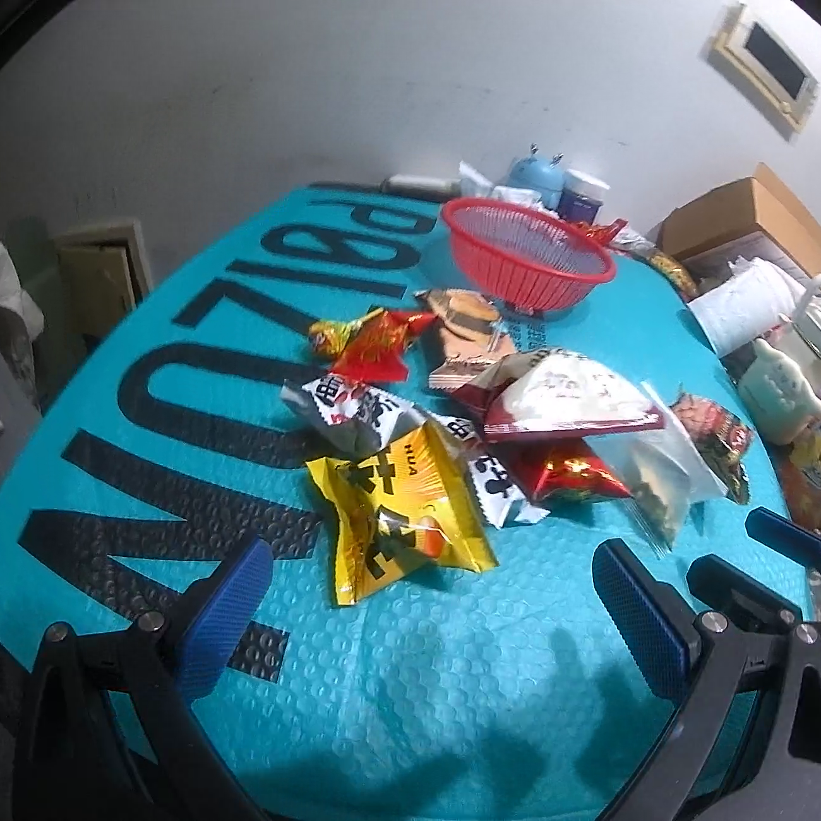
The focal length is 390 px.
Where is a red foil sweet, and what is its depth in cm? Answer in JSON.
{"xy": [372, 357], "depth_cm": 23.4}
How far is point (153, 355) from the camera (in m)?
0.224
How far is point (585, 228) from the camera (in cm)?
47.1
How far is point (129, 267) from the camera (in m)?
0.654
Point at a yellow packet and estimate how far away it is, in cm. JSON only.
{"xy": [404, 506], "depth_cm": 15.6}
